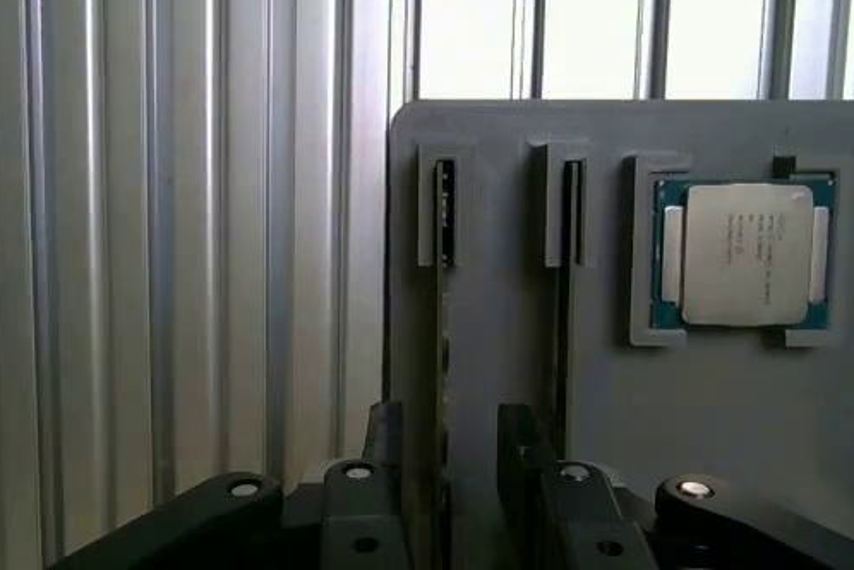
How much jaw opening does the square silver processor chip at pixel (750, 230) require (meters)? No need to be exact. Approximately 0.04 meters.
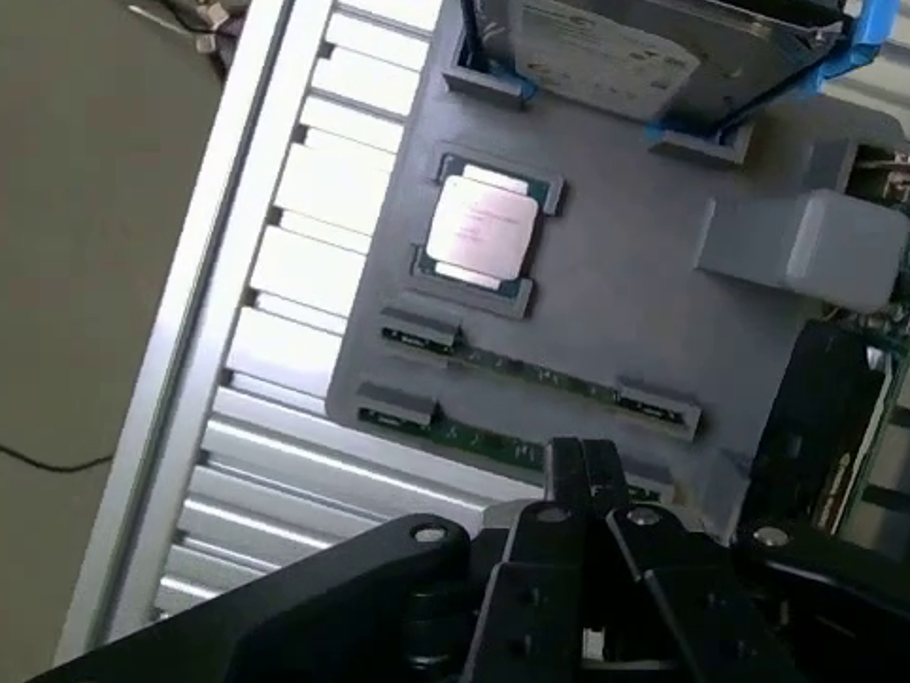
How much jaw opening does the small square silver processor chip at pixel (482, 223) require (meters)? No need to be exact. Approximately 0.04 meters.
